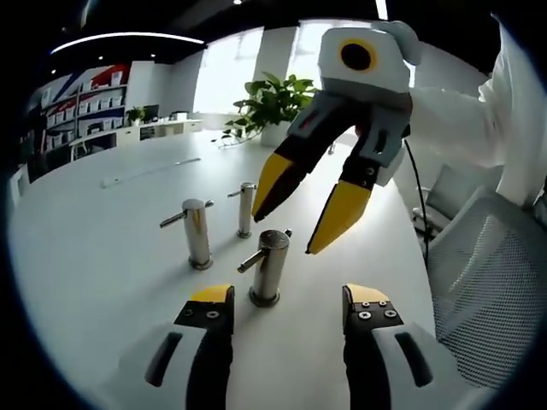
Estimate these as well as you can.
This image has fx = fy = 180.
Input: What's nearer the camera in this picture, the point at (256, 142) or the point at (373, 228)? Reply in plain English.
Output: Pretty sure it's the point at (373, 228).
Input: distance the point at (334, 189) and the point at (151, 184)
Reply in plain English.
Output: roughly 342 mm
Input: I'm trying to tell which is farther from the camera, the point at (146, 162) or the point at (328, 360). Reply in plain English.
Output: It would be the point at (146, 162).
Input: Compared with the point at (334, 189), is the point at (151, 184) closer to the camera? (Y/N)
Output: N
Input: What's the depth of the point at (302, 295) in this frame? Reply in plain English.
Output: About 149 mm.
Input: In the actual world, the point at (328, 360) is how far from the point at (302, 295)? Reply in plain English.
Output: 66 mm
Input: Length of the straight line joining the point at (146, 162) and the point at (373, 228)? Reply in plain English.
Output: 572 mm or so.
